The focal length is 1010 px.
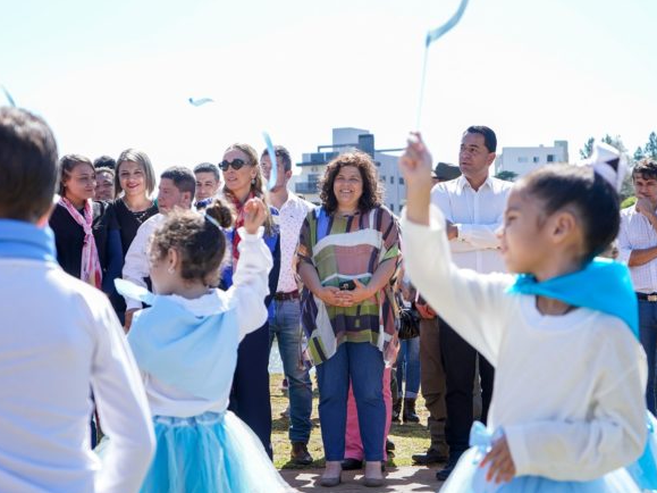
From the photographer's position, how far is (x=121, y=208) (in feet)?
26.1

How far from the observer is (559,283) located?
3.04 meters

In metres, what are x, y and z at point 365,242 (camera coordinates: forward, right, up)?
(7.53, 0.28, 0.03)

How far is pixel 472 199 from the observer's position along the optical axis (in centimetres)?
778

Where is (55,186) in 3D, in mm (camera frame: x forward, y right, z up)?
(2649, -715, 156)

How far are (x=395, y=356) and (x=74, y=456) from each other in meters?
5.23

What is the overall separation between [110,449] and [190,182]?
4780mm

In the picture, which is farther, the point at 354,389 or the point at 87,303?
the point at 354,389

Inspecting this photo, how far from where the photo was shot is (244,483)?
14.9 feet

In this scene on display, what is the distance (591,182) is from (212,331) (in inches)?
78.3

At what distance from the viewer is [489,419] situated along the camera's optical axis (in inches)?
129

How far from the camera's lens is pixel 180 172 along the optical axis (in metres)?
7.33

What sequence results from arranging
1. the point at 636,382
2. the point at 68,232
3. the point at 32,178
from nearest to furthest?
1. the point at 32,178
2. the point at 636,382
3. the point at 68,232

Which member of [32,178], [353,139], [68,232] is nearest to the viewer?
[32,178]

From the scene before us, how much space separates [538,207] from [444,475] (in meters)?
4.71

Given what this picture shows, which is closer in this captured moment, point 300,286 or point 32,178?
point 32,178

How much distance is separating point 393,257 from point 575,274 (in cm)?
453

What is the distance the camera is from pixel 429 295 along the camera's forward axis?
3.21 metres

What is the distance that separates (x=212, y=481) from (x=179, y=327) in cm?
68

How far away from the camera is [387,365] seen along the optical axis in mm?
7640

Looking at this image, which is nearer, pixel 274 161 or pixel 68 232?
pixel 274 161

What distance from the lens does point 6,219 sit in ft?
8.25

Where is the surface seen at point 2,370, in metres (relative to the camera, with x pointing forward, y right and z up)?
(2.45, -0.79, -0.30)
